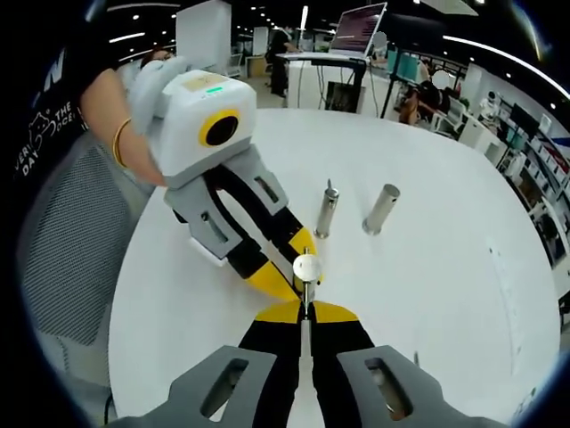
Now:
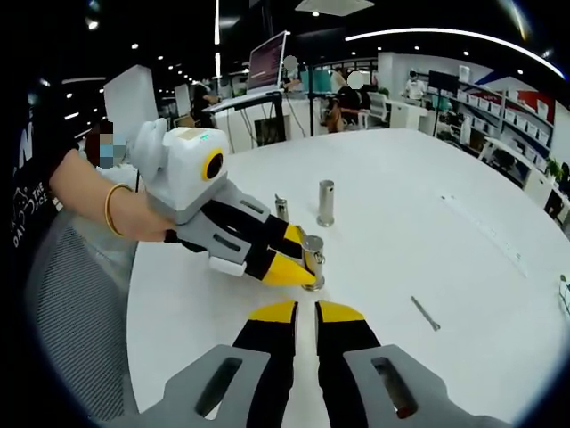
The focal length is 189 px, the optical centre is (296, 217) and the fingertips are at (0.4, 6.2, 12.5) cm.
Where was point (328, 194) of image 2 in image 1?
[388, 204]
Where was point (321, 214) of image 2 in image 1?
[370, 218]
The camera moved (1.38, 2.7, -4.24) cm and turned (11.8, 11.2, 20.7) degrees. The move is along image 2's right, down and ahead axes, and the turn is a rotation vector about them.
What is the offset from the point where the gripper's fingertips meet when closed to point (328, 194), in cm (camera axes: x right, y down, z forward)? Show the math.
Match in image 1: (388, 204)
Lens distortion: too large to triangulate
Depth by eye ≈ 23.8 cm
Right of the camera = (x - centre x) × depth / focal length = (328 - 296) × 23.8 / 189 = 4.0 cm
Down from the camera = (y - centre y) × depth / focal length = (194 - 217) × 23.8 / 189 = -2.9 cm
Offset = (right, down, depth) - fingertips = (4.0, -2.9, 23.8) - (0.4, 6.2, 12.5) = (3.6, -9.1, 11.3) cm
Between the fingers? no
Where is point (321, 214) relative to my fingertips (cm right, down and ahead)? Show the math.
Match in image 1: (370, 218)
Lens distortion: small
Without the rotation = (370, 218) rotated by (-11.8, -11.2, -20.7) degrees = (334, 237)
Shift in y = 237 - 214 = 23 px
Pixels from centre = 237 - 217 = 20 px
Depth = (focal length × move down - pixels from centre × move ahead) / shift = (189 × 2.7 - 20 × (-4.24)) / 23 = (510.3 - (-84.8)) / 23 = 595.1 / 23 = 25.9 cm
Right of the camera = (x - centre x) × depth / focal length = (321 - 296) × 25.9 / 189 = 3.4 cm
Down from the camera = (y - centre y) × depth / focal length = (214 - 217) × 25.9 / 189 = -0.4 cm
Offset = (right, down, depth) - fingertips = (3.4, -0.4, 25.9) - (0.4, 6.2, 12.5) = (3.0, -6.6, 13.4) cm
Between the fingers? no
